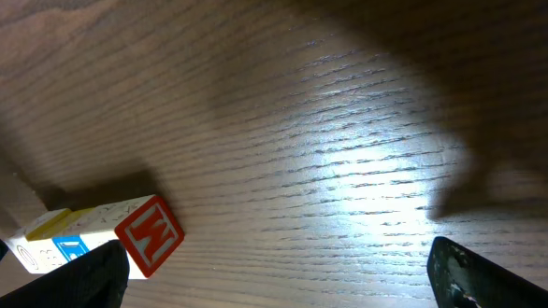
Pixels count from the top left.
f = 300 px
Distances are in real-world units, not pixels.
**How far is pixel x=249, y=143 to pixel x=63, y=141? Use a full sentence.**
The real-world distance between pixel x=249, y=143 and pixel x=63, y=141 is approximately 119 mm.

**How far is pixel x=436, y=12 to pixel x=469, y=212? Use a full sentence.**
The real-world distance between pixel x=436, y=12 and pixel x=469, y=212 is approximately 63 mm.

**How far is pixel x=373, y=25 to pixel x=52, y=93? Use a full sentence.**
The real-world distance between pixel x=373, y=25 and pixel x=52, y=93 is approximately 157 mm.

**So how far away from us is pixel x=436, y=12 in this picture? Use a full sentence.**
Seen from the camera, pixel x=436, y=12 lies at a depth of 78 mm.

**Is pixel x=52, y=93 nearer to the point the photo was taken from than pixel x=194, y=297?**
Yes.

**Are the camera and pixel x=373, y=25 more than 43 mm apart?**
Yes.

